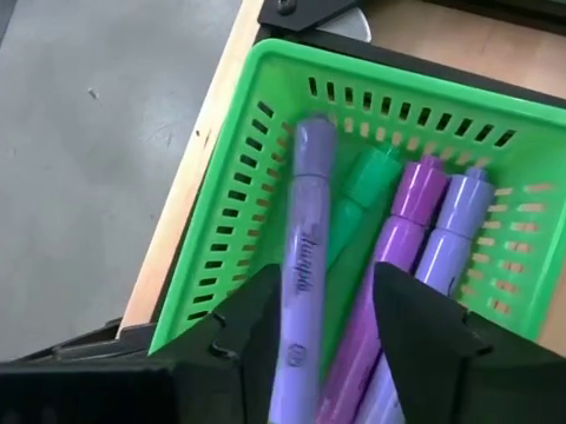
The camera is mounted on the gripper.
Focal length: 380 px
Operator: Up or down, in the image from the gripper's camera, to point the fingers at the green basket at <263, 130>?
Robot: Up
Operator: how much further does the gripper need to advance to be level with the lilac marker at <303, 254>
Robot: 1.7 in
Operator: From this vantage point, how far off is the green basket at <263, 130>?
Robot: 6.2 in
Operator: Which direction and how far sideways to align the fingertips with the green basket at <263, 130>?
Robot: Left: 0.9 in
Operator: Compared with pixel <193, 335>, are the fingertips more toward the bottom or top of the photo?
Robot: Top
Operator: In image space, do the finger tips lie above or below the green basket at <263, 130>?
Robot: Below
